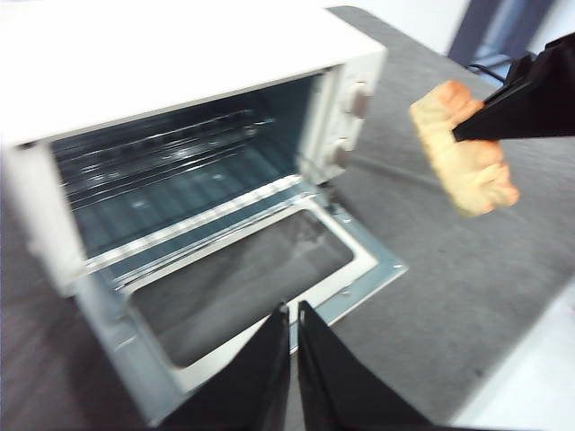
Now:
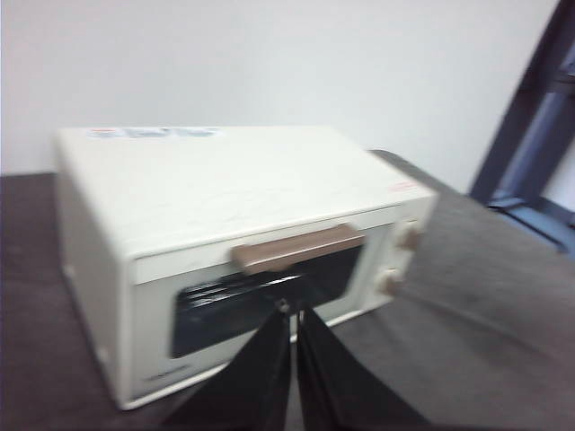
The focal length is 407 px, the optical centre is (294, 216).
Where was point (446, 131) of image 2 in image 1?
out of view
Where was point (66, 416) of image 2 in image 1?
[12, 307]
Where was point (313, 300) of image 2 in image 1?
[256, 177]
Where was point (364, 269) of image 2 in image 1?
[310, 141]
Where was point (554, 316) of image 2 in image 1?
[513, 174]
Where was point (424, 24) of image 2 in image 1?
out of view
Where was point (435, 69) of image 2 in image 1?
out of view
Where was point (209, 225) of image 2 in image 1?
[105, 100]
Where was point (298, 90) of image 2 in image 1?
out of view
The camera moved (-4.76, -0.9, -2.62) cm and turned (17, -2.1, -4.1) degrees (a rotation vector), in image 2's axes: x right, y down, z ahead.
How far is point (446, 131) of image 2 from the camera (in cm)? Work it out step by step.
In image 1: out of view, so can't triangulate
Depth ≈ 138.3 cm
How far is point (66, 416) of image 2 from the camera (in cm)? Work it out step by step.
In image 1: (12, 307)
Lens distortion: small
With the camera's turn undone = (12, 307) rotated by (-17, 2.1, 4.1) degrees = (-7, 420)
Parallax in x = -7 − 66 = -73 px
Pixels from centre = -7 − 294 = -301 px
Depth = (focal length × move right − pixels from centre × move ahead) ÷ parallax = (407 × (-4.76) − (-301) × (-2.62)) ÷ (-73) = (-1937.32 − 788.62) ÷ (-73) = -2725.94 ÷ (-73) = 37.3 cm
